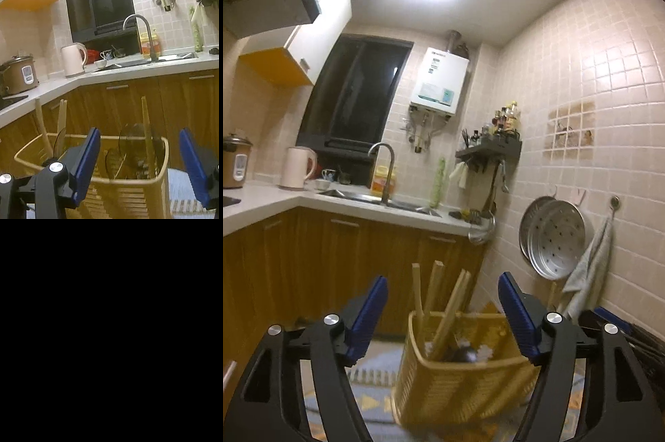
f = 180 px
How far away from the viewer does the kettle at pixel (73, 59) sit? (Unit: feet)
About 4.2 feet.
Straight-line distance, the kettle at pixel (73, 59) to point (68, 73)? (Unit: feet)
About 0.4 feet.
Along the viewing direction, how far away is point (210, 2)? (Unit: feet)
About 2.8 feet.
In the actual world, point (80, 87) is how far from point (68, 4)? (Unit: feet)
About 3.6 feet.
